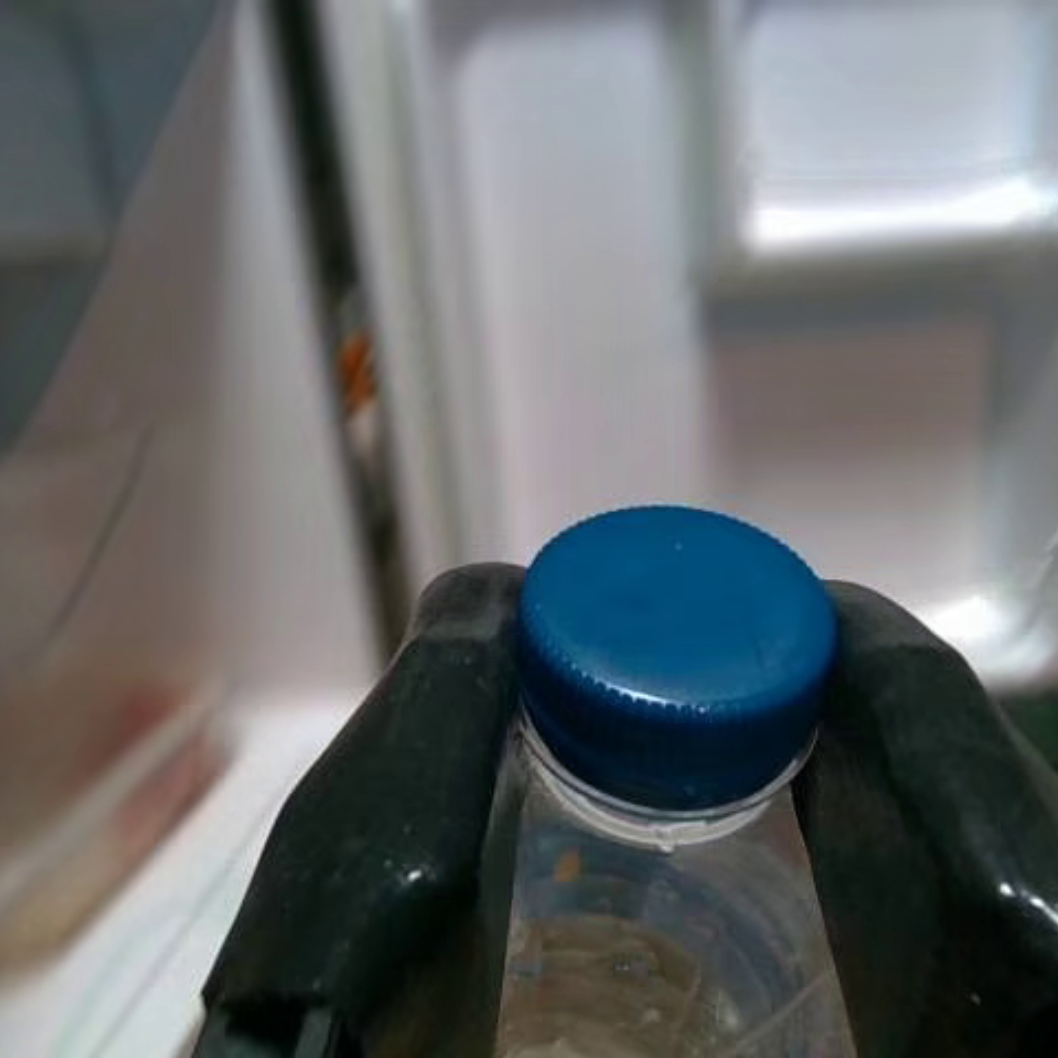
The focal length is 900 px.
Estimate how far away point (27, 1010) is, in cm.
34.9
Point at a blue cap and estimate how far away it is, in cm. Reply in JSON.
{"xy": [677, 633], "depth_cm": 7.5}
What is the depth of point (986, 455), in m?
0.47
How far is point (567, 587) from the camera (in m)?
0.08
